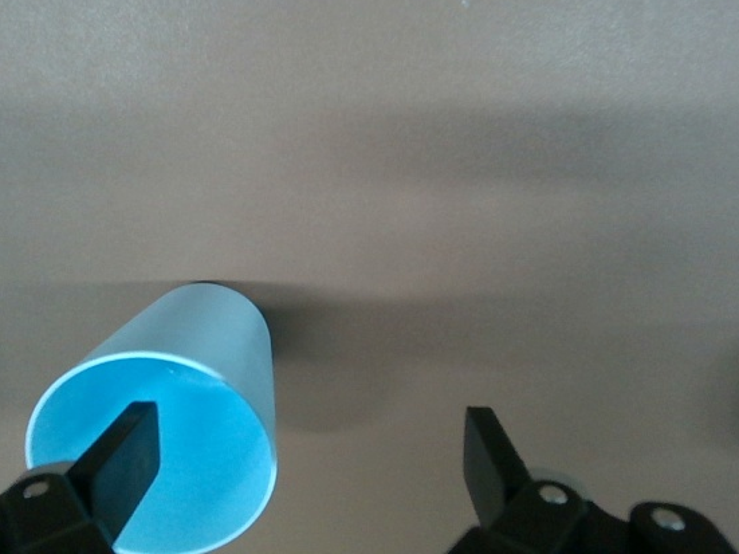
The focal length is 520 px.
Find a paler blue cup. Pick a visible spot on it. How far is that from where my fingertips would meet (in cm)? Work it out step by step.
Where the fingertips would meet: pixel (312, 434), depth ≈ 16.4 cm
Paler blue cup: pixel (193, 356), depth ≈ 15.5 cm
Forward = object depth − fingertip depth = 15.5 − 16.4 = -0.9 cm
Right of the fingertips ≈ -3.5 cm
Down from the fingertips ≈ -2.7 cm
Straight-line distance = √(forward² + right² + down²) = √((-0.9)² + (-3.5)² + (-2.7)²) = 4.5 cm
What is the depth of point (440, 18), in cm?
20.4
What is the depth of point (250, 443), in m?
0.20
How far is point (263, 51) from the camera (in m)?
0.20
